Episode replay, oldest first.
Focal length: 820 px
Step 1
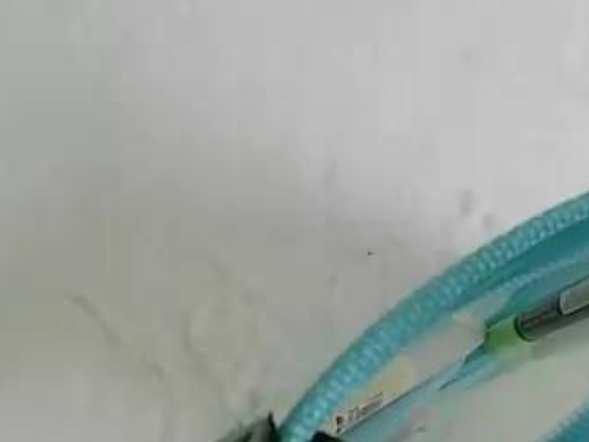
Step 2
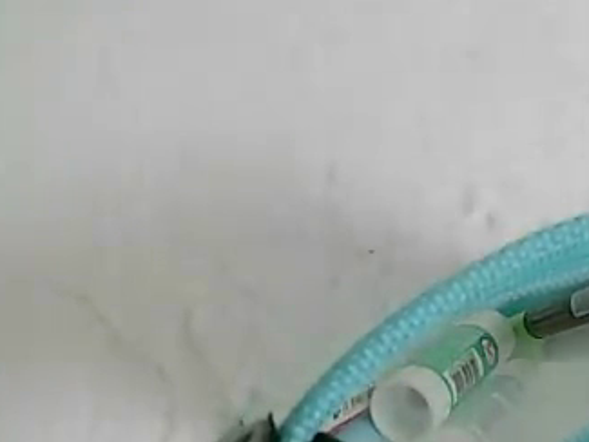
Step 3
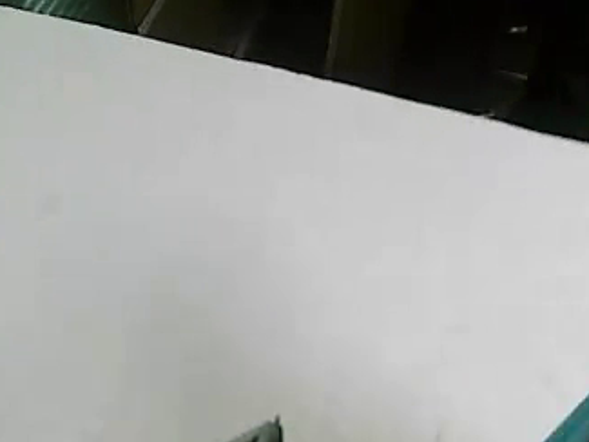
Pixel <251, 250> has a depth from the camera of 46 cm.
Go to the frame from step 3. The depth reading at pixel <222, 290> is 44 cm.
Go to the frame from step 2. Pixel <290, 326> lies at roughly 32 cm from the camera.
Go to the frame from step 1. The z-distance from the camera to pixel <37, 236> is 34 cm.
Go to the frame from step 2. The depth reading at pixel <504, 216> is 32 cm.
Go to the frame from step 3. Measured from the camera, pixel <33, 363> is 41 cm away.
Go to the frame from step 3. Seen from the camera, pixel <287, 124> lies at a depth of 53 cm.
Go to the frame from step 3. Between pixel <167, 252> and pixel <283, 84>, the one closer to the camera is pixel <167, 252>.
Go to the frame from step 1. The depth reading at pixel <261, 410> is 31 cm.
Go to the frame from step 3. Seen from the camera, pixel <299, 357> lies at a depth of 42 cm.
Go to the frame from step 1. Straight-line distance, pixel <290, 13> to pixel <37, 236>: 14 cm.
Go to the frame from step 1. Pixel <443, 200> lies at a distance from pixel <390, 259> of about 3 cm.
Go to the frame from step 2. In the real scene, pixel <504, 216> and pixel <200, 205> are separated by 12 cm, point to point.
